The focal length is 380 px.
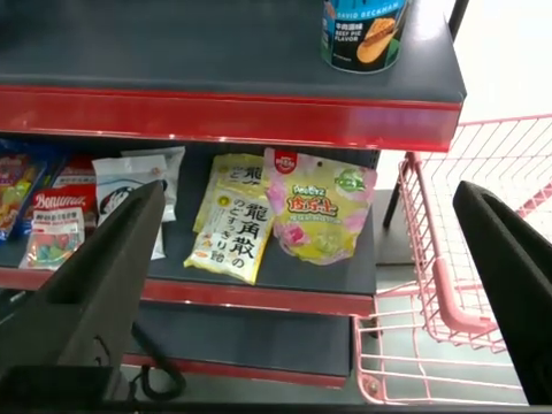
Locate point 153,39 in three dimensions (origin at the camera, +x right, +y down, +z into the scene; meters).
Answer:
(-0.113, -0.155, 0.350)

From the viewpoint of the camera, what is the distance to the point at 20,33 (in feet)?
1.21

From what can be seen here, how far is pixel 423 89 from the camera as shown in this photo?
0.943 ft

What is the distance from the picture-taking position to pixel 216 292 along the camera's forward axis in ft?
2.20

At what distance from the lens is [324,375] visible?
94.6 cm

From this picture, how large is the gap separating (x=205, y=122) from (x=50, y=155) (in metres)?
0.65

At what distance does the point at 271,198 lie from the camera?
60.2 cm

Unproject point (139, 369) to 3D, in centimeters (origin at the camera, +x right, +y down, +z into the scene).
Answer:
(-37.1, 44.5, 103.2)

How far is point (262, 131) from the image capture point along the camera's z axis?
31.1cm

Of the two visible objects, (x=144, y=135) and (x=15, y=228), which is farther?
(x=15, y=228)

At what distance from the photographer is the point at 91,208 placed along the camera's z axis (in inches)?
28.14

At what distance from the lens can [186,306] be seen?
1046 mm

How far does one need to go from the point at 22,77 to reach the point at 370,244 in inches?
22.03

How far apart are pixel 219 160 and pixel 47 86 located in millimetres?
487

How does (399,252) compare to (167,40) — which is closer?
(167,40)

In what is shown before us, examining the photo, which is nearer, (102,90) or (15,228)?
(102,90)

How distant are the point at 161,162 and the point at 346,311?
1.465ft
